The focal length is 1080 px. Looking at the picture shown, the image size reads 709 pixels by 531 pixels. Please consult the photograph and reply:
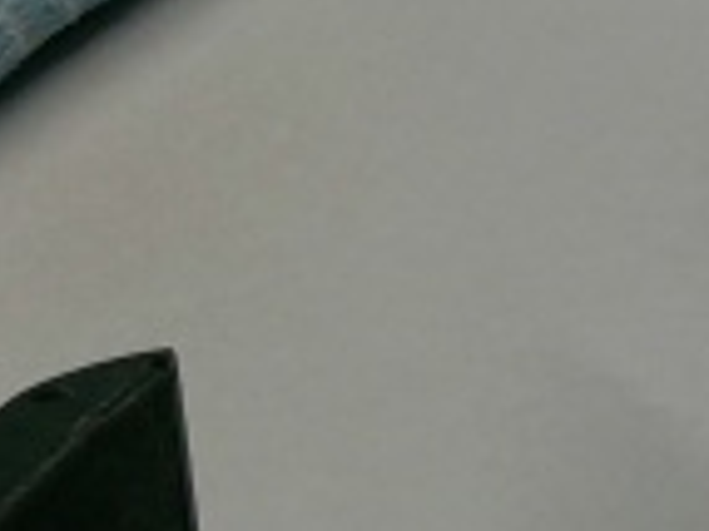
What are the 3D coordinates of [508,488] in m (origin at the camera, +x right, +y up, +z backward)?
(0.022, -0.032, -0.152)

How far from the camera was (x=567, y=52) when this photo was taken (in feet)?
0.681

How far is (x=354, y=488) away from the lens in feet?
0.536

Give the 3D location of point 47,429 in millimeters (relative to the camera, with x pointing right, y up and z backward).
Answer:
(-21, -12, -84)

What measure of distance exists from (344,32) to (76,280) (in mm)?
75

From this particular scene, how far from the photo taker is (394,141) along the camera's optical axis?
21.1 centimetres

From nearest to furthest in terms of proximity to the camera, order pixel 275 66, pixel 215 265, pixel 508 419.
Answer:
pixel 508 419 → pixel 215 265 → pixel 275 66

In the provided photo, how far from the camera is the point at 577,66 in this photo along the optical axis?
20.4cm

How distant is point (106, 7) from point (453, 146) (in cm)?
11.8

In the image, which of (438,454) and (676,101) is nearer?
(438,454)

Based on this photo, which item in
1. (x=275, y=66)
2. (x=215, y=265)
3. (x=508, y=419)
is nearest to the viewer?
(x=508, y=419)

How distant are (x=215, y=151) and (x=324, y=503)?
9.0 centimetres

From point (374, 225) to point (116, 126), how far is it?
77 millimetres

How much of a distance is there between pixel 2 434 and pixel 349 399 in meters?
0.094

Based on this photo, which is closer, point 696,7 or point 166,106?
point 696,7

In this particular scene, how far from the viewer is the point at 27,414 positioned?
0.087 meters

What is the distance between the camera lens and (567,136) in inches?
7.60

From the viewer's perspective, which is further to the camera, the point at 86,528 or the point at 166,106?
the point at 166,106

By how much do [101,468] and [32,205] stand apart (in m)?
0.166

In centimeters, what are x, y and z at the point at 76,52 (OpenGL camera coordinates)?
(-6.2, 5.0, -27.5)

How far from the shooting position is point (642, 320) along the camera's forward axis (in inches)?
6.33

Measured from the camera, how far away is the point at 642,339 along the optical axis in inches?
6.24

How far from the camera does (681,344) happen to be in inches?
6.11
